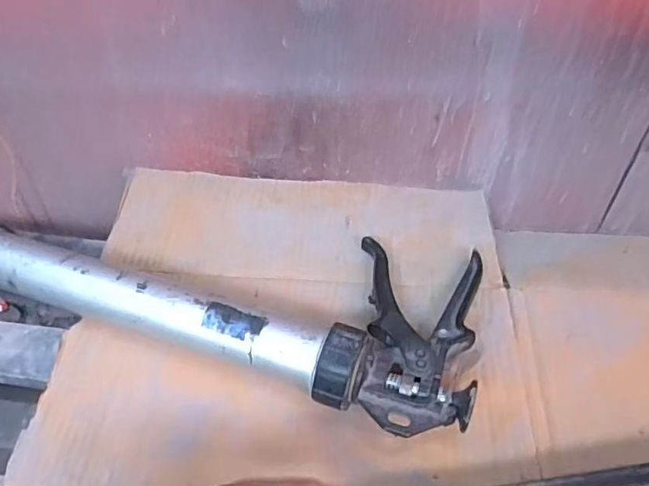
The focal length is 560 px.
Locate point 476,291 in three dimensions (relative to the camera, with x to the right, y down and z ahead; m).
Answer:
(0.141, 0.045, 0.525)

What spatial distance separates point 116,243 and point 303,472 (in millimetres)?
305

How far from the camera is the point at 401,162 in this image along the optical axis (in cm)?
60.8

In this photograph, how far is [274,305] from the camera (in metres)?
0.52

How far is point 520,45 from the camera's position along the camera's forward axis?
491 mm

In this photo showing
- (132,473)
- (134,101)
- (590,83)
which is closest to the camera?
(132,473)

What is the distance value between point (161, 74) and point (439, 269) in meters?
0.34

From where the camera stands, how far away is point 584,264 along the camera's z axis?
567mm

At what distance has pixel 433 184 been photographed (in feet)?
2.06

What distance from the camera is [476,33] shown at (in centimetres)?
48.4

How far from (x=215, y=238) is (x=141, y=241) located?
3.14 inches

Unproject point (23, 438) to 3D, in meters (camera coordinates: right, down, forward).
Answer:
(-0.242, 0.157, 0.436)

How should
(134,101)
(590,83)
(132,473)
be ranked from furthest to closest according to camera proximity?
(134,101) > (590,83) > (132,473)

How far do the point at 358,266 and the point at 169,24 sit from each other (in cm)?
29.3

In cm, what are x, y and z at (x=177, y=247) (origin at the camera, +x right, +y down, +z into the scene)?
(-15.3, 0.4, 57.2)

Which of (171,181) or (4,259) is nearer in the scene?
(4,259)

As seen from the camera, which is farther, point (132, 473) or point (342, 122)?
point (342, 122)

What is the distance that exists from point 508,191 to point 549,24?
0.669ft

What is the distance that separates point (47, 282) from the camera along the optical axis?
492 mm

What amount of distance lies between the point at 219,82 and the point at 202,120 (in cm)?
5.8

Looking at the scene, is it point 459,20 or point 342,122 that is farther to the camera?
point 342,122

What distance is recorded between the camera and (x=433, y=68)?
513mm

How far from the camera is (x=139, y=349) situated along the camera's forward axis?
48.2 cm
